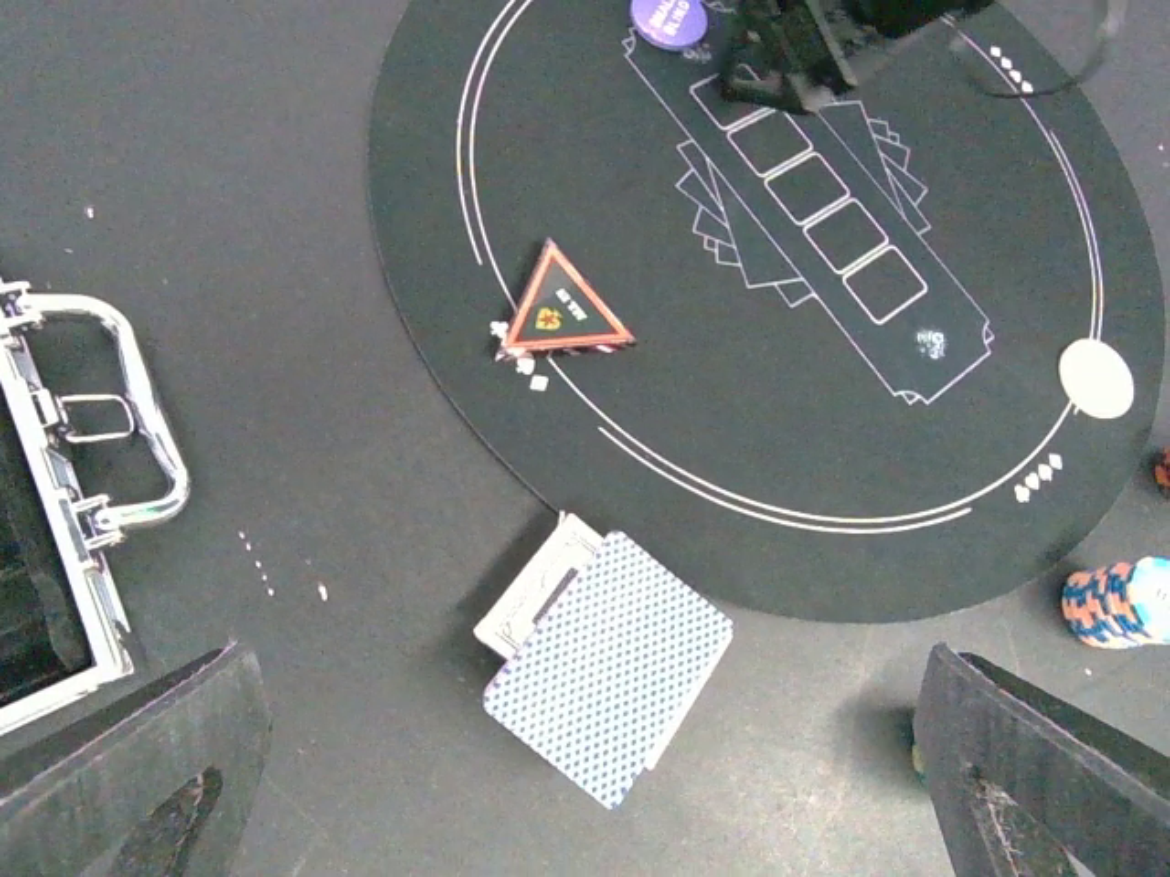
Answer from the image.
> position of the cards wrt camera, x right, y down, z forward, units millimeters?
9, 95, 275
